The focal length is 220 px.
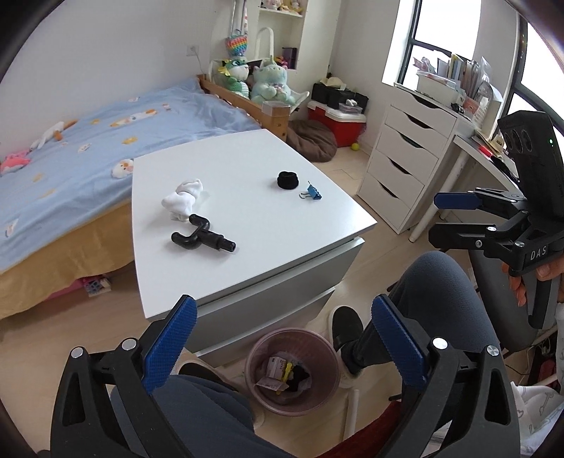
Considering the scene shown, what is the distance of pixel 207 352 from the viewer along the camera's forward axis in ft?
1.18

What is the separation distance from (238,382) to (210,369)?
0.309ft

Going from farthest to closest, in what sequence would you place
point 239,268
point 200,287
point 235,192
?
point 235,192
point 239,268
point 200,287

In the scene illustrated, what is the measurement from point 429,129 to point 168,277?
999 millimetres

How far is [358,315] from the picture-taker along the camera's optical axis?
0.73 metres

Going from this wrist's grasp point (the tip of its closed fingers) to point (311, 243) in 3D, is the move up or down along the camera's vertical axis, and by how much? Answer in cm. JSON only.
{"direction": "up", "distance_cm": 2.8}

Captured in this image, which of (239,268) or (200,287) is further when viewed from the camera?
(239,268)

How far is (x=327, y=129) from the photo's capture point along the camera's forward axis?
4.819 feet

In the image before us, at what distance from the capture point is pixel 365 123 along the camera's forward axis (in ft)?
4.99

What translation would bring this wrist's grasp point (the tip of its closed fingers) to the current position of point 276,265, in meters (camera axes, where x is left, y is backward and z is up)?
(0.010, -0.121, 0.004)

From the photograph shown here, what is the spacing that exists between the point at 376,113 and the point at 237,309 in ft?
5.75

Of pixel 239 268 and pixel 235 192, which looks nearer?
pixel 239 268

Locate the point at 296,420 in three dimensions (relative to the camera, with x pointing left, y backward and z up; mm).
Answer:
(-35, -466, -530)

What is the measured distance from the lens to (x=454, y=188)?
1.05m

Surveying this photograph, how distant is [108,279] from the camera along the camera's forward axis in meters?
0.66

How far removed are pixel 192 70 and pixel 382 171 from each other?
139.2 cm

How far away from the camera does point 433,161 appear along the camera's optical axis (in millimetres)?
721

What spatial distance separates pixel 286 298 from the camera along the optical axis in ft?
1.16

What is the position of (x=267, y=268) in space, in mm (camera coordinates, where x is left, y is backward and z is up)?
(20, -247, -34)

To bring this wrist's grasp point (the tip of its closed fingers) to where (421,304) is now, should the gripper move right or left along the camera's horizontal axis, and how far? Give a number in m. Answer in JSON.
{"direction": "right", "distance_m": 0.183}

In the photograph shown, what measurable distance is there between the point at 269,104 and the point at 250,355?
0.62 metres

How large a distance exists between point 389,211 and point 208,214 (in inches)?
39.59

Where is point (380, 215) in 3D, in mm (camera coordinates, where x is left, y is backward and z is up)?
(-528, -1111, 127)

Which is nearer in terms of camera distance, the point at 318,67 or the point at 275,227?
the point at 275,227

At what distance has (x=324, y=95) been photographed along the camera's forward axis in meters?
1.42

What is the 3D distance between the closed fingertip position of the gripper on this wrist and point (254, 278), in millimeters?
119

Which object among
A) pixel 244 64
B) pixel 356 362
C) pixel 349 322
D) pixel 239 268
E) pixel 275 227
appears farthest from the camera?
pixel 244 64
